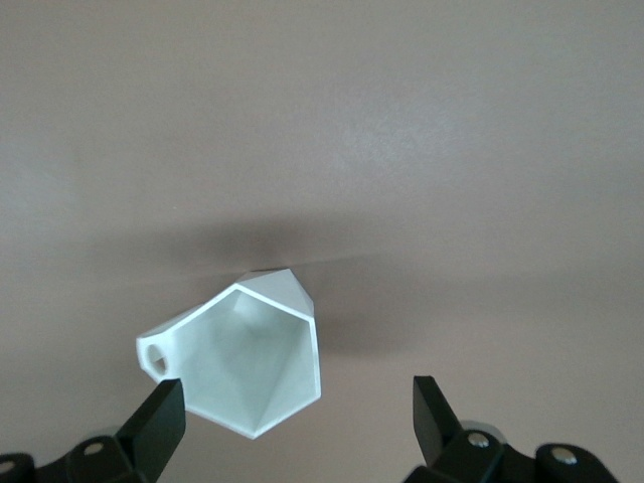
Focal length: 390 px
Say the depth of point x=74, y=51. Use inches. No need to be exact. 11 in
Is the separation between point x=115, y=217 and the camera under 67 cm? yes
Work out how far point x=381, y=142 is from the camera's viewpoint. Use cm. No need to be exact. 29 cm
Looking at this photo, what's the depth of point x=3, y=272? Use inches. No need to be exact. 12 in
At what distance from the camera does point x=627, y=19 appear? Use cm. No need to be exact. 27 cm
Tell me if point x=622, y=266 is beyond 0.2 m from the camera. yes
